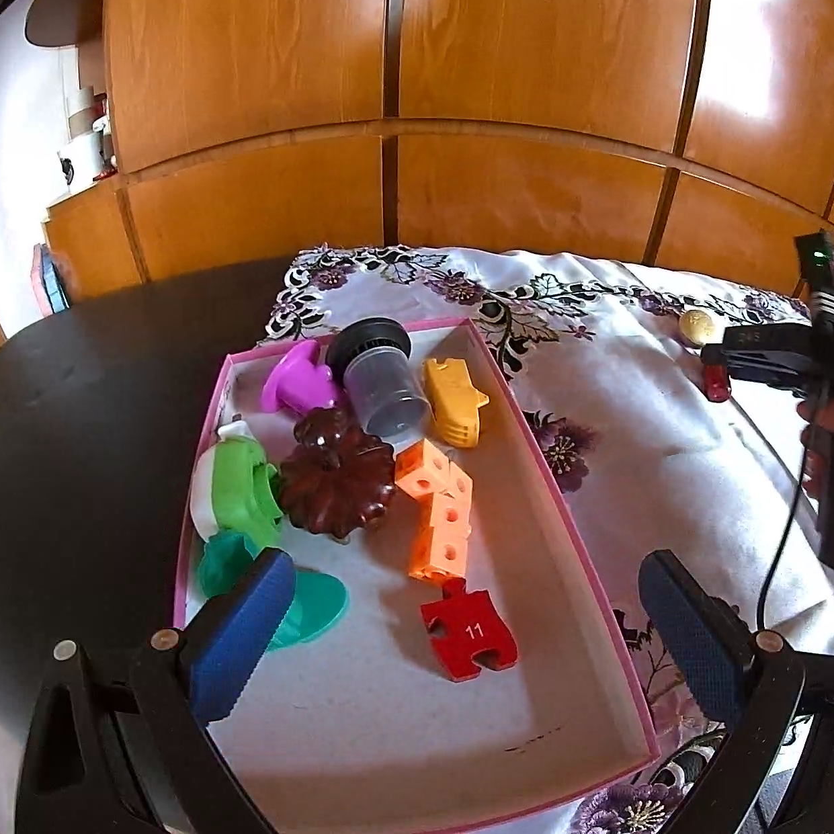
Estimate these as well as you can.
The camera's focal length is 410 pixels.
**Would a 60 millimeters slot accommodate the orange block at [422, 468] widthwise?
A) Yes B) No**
A

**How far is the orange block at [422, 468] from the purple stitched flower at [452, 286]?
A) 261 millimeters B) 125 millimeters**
A

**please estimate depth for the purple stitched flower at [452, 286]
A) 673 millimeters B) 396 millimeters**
B

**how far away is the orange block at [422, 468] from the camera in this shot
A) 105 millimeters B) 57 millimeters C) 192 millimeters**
C

